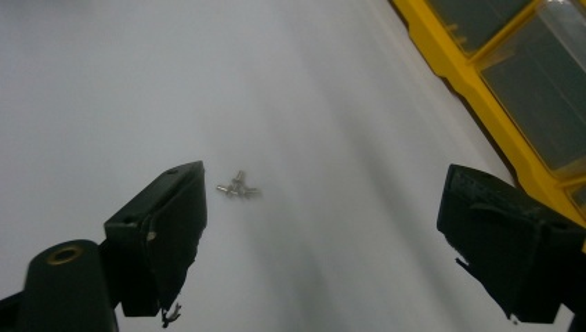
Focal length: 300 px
Prompt: Determine whether the screws at (x=237, y=187) is positioned at a distance of less than 500 mm from the camera. (Y/N)
Response: Y

Prompt: depth of point (x=89, y=213)
(Unit: millimetres) Roughly is fine. Answer in a sentence.
Response: I'd estimate 209 mm.

Prompt: Which one's nearer, point (x=372, y=150) or point (x=304, y=302)? Answer in a sentence.
Response: Point (x=304, y=302) is nearer the lens.

Prompt: Is point (x=241, y=184) or point (x=525, y=219) the nearer one? Answer in a sentence.
Response: The closer one is point (x=525, y=219).

Prompt: Does the camera see point (x=463, y=157) from a shorter distance than point (x=355, y=274)? (Y/N)
Response: N

